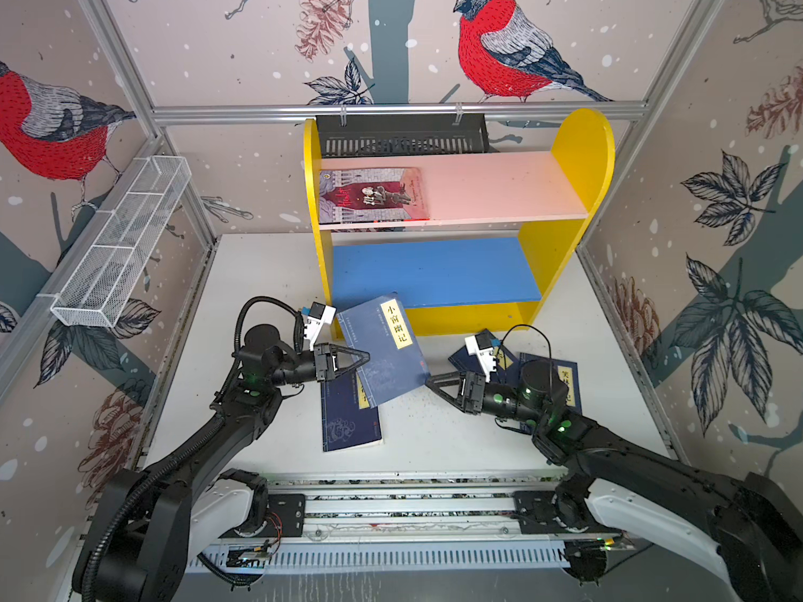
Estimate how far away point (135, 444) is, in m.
0.88
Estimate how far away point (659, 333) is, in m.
0.93
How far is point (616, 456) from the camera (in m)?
0.55
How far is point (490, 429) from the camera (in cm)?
84.7
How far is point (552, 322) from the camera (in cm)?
102.1
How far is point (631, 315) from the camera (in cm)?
103.2
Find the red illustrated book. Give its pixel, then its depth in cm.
(346, 196), 71.7 cm
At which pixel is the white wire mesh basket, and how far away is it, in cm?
(138, 211), 85.4 cm
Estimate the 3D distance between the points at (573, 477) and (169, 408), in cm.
84.9
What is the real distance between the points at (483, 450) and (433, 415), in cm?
12.3
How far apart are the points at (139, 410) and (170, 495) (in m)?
0.61
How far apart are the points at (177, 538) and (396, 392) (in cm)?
40.0
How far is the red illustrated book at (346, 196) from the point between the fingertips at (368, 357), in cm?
30.4
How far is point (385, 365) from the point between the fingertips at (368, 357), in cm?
3.6
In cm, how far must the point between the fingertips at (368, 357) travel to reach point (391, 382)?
6.2
